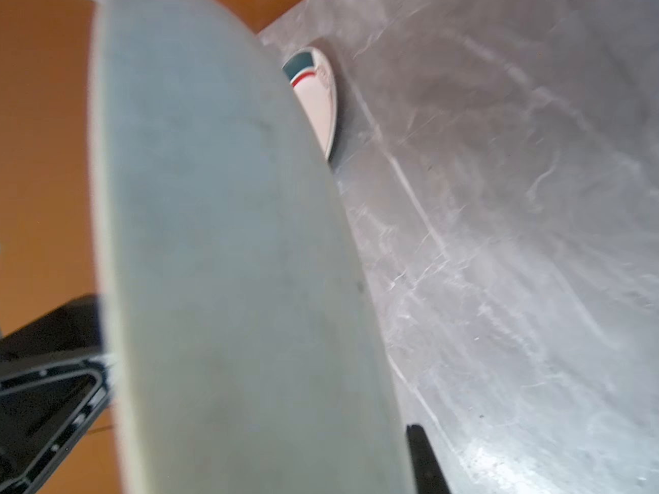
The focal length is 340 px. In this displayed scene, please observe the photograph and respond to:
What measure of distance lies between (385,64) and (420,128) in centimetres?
9.4

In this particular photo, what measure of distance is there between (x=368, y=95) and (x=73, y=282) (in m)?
0.554

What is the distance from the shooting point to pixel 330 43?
0.453 m

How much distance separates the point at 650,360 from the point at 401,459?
197 mm

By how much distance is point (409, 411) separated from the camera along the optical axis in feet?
1.021

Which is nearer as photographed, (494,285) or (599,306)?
(599,306)

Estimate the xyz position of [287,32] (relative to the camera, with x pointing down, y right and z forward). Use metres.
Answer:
(-0.313, -0.061, 0.549)

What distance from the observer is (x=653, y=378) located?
0.169 meters

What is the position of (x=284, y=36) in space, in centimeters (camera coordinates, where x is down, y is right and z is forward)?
(-31.3, -6.7, 56.0)

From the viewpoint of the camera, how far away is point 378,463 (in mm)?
64

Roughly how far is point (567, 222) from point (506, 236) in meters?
0.044

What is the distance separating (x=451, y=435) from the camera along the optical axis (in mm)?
274

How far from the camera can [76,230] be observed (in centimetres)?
61.4

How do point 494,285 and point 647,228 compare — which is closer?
point 647,228

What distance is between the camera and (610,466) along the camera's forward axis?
0.601 ft

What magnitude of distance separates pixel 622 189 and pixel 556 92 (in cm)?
7.9

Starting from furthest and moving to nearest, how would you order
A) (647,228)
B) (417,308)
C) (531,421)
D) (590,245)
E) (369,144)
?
(369,144) → (417,308) → (531,421) → (590,245) → (647,228)

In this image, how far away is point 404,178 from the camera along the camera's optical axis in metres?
0.333

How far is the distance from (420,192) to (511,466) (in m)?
0.220

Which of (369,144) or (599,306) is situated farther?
(369,144)

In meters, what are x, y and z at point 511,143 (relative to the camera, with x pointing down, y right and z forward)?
(-0.075, 0.140, 0.245)

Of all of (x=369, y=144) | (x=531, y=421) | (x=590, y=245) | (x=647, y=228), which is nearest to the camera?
(x=647, y=228)

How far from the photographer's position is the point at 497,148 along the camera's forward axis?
253 mm
